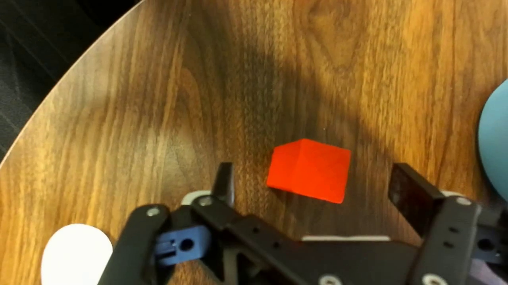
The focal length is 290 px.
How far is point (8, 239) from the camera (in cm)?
17.5
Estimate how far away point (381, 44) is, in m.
0.241
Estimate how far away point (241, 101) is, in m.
0.212
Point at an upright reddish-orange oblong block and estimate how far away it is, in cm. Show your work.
Pixel: (309, 171)
Edge pixels: (303, 195), (316, 141)
Size in pixels = √((316 − 303)² + (195 − 141)²) = 56 px
Actual size ≈ 3.0 cm
Depth = focal length × actual size ÷ size in pixels = 290 × 3.0 ÷ 56 = 15.5 cm
